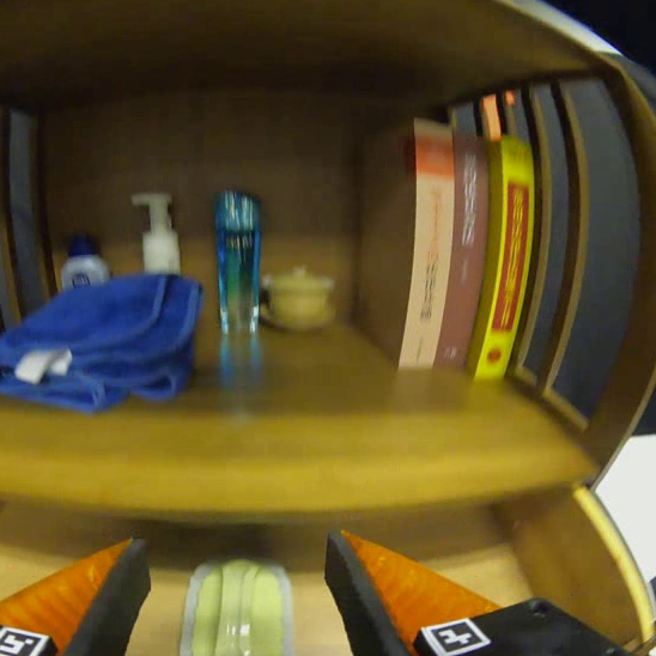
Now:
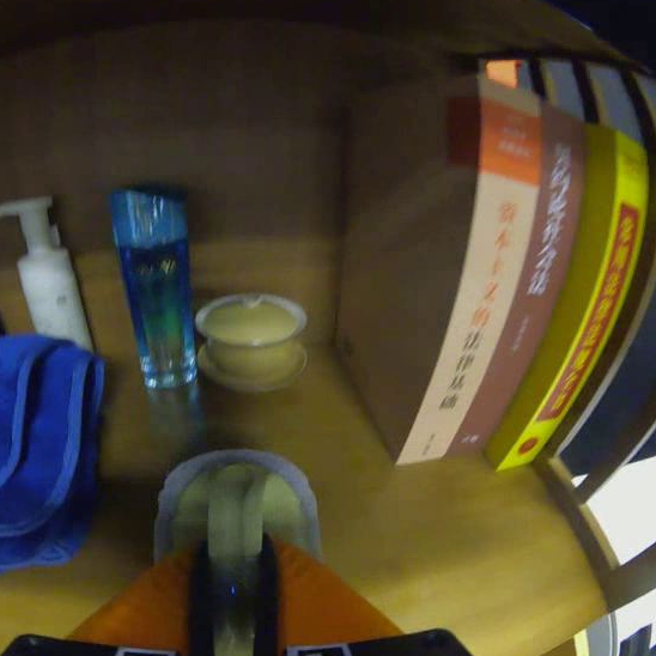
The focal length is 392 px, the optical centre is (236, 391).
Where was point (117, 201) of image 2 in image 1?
[217, 197]
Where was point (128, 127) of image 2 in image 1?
[223, 158]
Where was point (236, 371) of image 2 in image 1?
[287, 314]
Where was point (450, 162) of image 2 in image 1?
[406, 172]
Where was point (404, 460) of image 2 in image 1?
[403, 363]
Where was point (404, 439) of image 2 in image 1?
[400, 346]
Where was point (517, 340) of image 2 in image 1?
[464, 273]
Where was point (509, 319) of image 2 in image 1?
[453, 259]
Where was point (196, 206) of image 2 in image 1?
[267, 211]
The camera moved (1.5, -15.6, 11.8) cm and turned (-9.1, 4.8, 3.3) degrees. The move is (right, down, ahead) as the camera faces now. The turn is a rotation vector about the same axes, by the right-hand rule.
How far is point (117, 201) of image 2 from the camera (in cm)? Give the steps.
Same point in image 1: (217, 197)
Lens distortion: too large to triangulate
Depth ≈ 22.5 cm
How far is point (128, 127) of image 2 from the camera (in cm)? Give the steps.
Same point in image 1: (223, 158)
Lens distortion: too large to triangulate
Depth ≈ 23.1 cm
